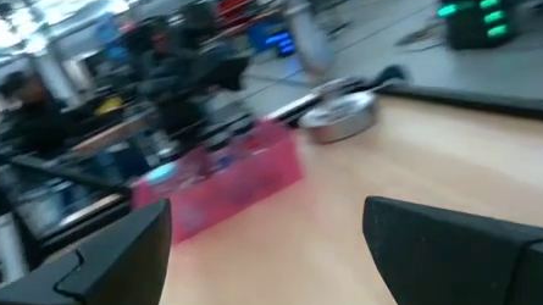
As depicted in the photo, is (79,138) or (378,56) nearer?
(79,138)

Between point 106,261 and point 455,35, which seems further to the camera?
point 455,35

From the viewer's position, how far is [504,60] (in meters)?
3.018

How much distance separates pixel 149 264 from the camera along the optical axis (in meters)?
0.083

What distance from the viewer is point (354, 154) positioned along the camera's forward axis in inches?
23.56

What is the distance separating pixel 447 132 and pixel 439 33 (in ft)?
12.431

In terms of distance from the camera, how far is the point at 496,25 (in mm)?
3179

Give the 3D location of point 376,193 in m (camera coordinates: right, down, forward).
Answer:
(0.122, 0.048, 0.483)

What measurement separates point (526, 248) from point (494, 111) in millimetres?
536

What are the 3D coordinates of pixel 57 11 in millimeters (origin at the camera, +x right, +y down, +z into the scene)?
(-2455, -1621, 4308)

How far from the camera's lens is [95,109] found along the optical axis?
6.998ft

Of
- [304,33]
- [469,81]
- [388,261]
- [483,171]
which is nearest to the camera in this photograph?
[388,261]

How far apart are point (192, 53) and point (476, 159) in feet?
1.297

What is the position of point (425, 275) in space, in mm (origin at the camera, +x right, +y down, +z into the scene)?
(31, 25, 83)

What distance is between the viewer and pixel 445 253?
0.251 feet

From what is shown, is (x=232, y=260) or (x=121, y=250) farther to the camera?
(x=232, y=260)

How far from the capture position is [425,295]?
0.084 metres

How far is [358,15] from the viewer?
15.626ft

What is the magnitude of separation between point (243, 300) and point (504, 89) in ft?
8.775

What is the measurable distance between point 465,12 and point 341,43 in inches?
59.26

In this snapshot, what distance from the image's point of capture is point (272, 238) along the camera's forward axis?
18.90 inches

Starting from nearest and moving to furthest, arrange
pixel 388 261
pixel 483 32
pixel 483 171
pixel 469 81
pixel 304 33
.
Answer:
pixel 388 261
pixel 483 171
pixel 304 33
pixel 469 81
pixel 483 32

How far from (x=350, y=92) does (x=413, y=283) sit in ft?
2.565
